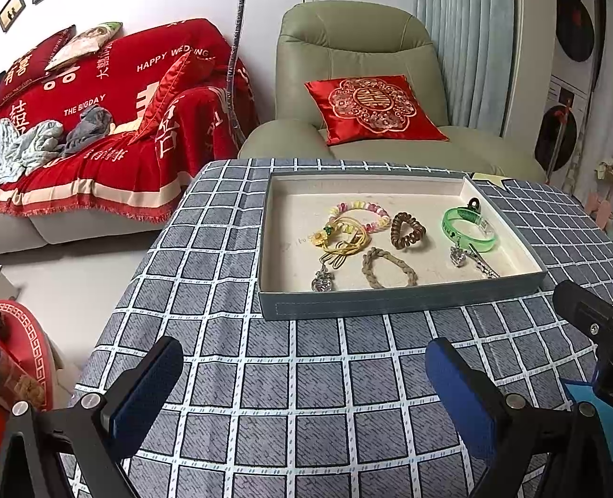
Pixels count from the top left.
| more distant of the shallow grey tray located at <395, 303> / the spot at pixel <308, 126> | The spot at pixel <308, 126> |
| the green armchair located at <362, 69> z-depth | 105 centimetres |
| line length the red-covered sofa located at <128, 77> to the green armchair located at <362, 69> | 115 centimetres |
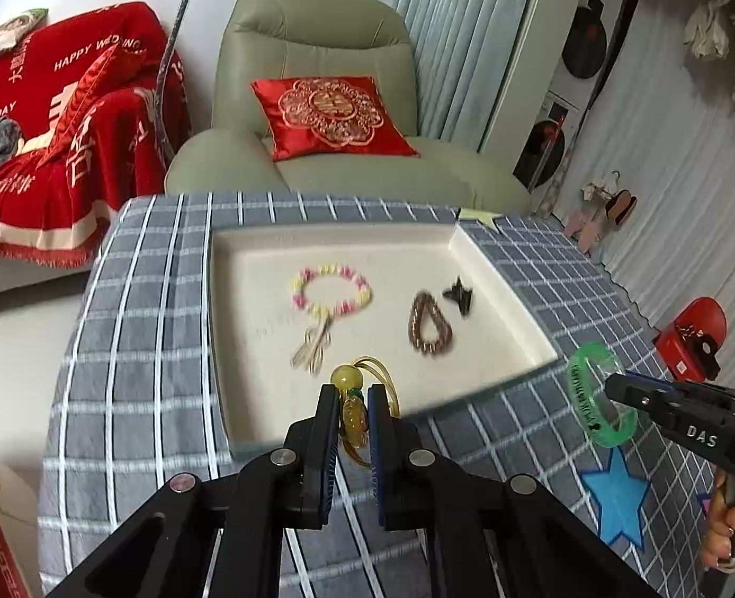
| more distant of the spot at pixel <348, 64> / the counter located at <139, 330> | The spot at pixel <348, 64> |
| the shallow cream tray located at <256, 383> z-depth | 22 centimetres |
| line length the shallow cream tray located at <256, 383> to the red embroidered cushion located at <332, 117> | 81 centimetres |
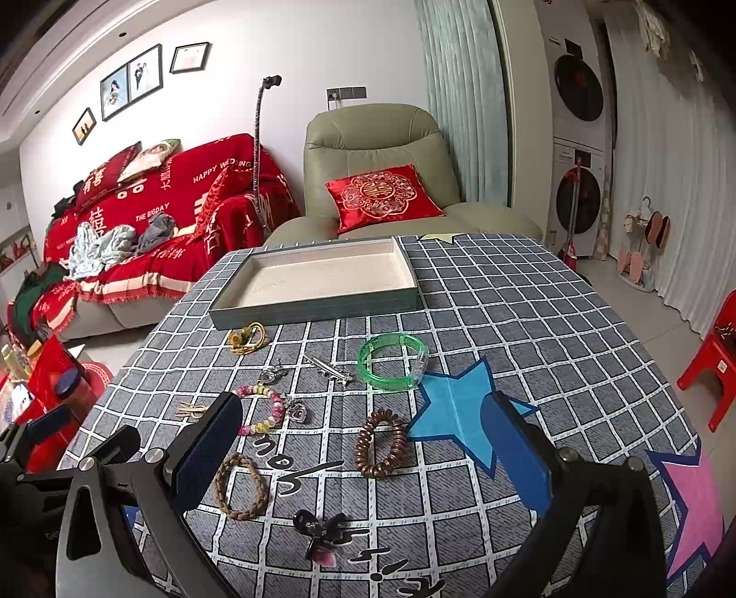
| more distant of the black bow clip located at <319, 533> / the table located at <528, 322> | The table |
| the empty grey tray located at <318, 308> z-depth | 36 centimetres |
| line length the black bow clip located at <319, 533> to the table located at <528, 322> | 33 centimetres |
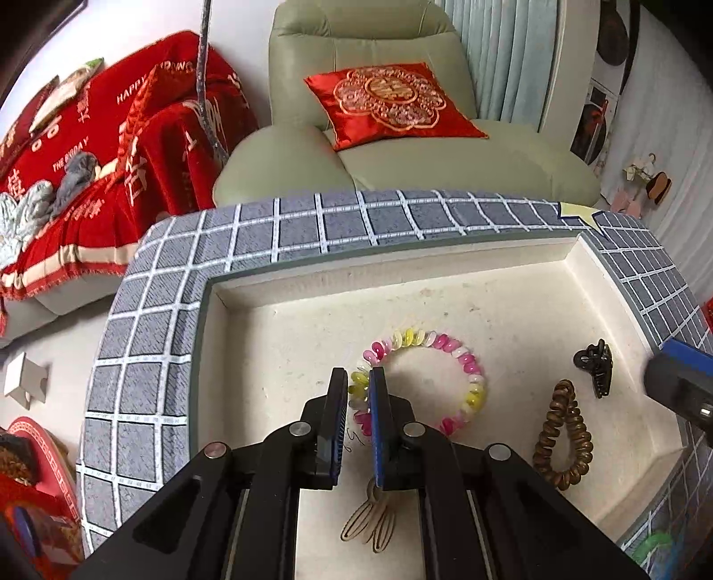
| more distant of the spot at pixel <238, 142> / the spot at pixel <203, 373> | The spot at pixel <238, 142> |
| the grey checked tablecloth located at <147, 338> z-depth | 15 centimetres |
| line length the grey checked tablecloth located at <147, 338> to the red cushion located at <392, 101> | 72 centimetres |
